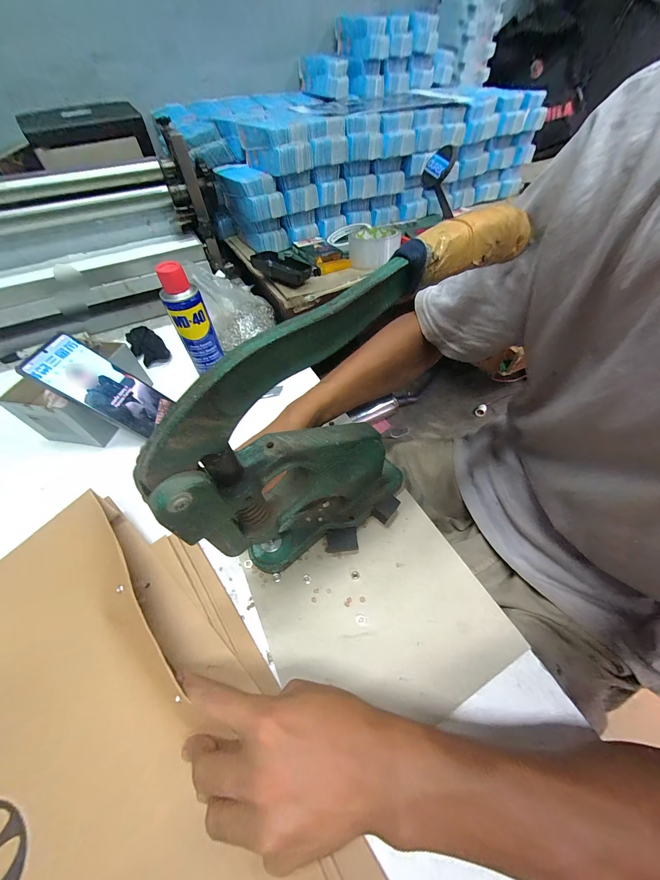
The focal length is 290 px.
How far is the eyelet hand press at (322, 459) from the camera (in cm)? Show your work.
Edges: (134, 484), (530, 239)
Real size: about 41.2 cm
Size in the image = sqrt((530 - 134)^2 + (484 - 239)^2) = 466 px
Distance = focal length * real size / size in the image = 290 * 41.2 / 466 = 25.6 cm
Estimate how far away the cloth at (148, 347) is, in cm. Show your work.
Edges: (135, 327), (160, 365)
Real size: about 8.3 cm
Size in the image = sqrt((160 - 135)^2 + (365 - 327)^2) = 45 px
Distance = focal length * real size / size in the image = 290 * 8.3 / 45 = 53.5 cm
